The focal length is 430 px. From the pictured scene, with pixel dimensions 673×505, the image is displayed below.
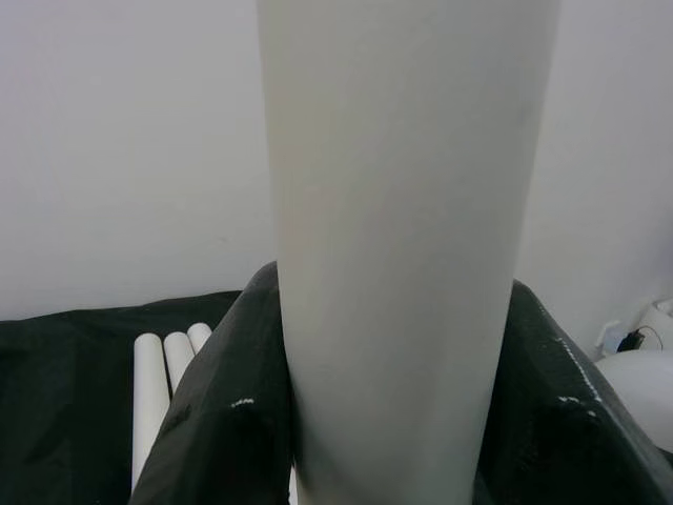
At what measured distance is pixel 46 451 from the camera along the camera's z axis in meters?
0.311

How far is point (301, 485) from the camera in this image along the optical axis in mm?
73

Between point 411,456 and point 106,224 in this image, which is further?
point 106,224

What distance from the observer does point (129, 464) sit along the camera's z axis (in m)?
0.316

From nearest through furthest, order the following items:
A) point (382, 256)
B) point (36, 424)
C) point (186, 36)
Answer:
1. point (382, 256)
2. point (36, 424)
3. point (186, 36)

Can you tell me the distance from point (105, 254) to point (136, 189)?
76mm

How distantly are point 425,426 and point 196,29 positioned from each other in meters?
0.437

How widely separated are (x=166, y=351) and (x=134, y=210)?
5.84 inches

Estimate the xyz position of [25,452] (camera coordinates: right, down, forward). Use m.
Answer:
(-0.225, 0.145, 0.308)

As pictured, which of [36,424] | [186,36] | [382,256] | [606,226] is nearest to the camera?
[382,256]

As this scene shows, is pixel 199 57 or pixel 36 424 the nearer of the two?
pixel 36 424

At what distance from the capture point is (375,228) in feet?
0.175

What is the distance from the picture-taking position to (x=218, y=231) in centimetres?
49.8

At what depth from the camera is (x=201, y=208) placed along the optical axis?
0.476 m

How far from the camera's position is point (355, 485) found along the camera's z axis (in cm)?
6.5

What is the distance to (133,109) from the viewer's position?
0.405 meters

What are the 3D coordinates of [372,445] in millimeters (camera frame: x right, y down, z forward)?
(5, 28, 61)

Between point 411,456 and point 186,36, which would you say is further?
point 186,36

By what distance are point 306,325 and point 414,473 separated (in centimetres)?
2.8

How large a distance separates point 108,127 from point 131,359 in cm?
22.3

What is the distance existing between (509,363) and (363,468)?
2.6cm

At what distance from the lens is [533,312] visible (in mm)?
67

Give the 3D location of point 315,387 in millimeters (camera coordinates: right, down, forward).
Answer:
(-3, 20, 61)
